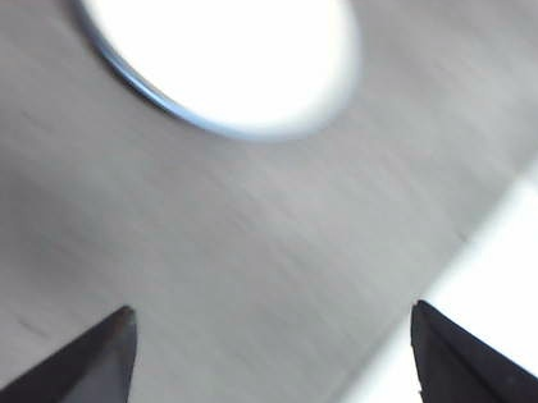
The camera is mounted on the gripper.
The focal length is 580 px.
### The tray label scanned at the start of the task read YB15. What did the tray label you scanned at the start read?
The tray label read YB15.

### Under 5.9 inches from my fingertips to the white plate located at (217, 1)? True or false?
false

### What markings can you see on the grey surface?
It has faint, blurry darker streaks running across it.

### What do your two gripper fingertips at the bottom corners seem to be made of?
They seem to be made of black plastic or rubber.

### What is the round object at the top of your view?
It looks like a white plate, partly cut off by the top of the view.

